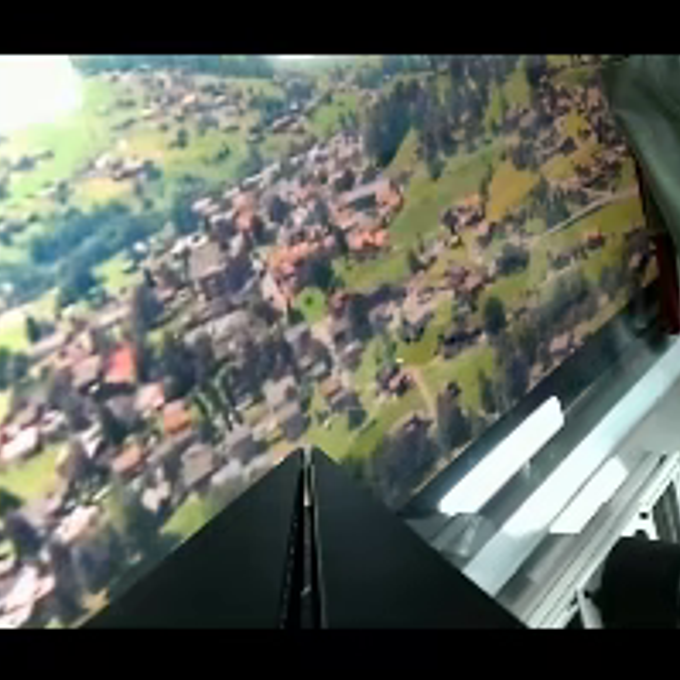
Prompt: What is the distance between the camera and the spot at (551, 555)?
Response: 728 mm.

Prompt: Please report the distance between the lens and the spot at (104, 329).
Response: 404 mm.

Prompt: If I'm looking through this camera, how far away is the spot at (504, 97)?
Response: 670 mm.

Prompt: Report the depth value at the spot at (76, 230).
Response: 395 mm.

Prompt: Would the spot at (131, 196) be more than 700 mm from the camera in this shot? (yes/no)
Response: No.

Prompt: How far away from the viewer does the spot at (203, 203) sit?
Response: 451 mm.

Prompt: what is distance of the spot at (42, 322) to the camera
Response: 381 mm.

